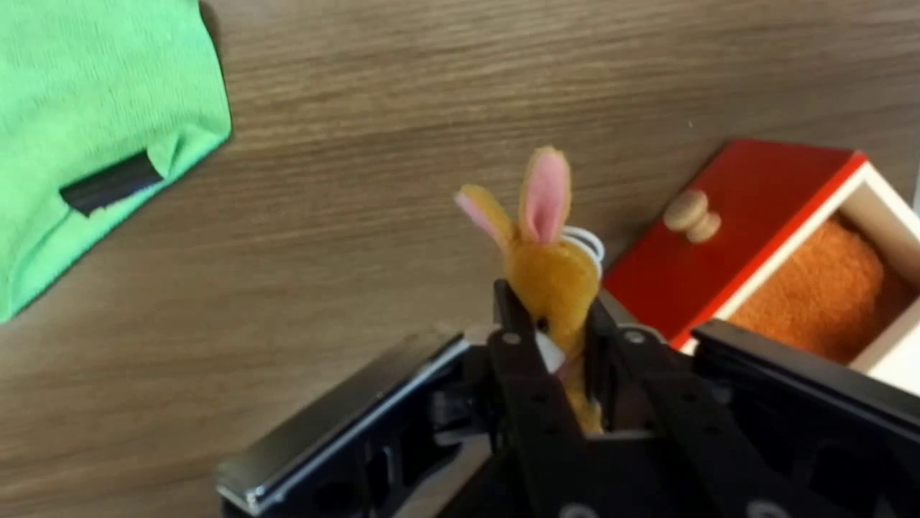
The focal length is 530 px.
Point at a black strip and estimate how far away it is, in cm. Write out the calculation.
Pixel: (112, 183)
Opposite edges: (69, 204), (153, 165)
Size in pixels = sqrt((153 - 69)**2 + (204 - 165)**2) = 93 px
True size ~ 4.9 cm
Depth = focal length * true size / size in pixels = 530 * 4.9 / 93 = 27.9 cm
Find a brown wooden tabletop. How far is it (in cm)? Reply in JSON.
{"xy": [323, 280], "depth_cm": 31.8}
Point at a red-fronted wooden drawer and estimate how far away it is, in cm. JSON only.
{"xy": [754, 215], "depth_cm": 25.1}
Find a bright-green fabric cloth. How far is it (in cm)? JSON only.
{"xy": [108, 85], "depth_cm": 26.5}
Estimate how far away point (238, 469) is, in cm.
8.5
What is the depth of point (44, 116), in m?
0.265
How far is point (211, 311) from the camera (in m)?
0.316
